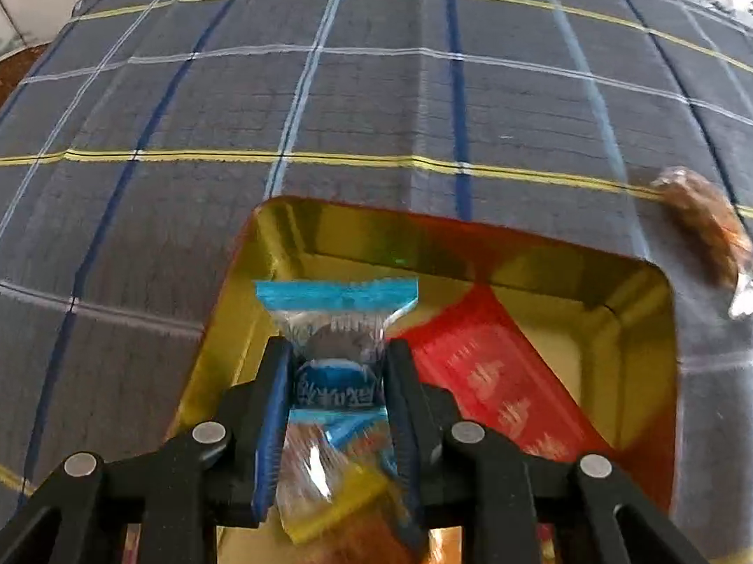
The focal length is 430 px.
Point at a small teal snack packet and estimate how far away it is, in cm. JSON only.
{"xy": [334, 323], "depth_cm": 11.8}
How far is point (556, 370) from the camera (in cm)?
17.4
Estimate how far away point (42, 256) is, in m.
0.23
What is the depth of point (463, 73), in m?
0.28
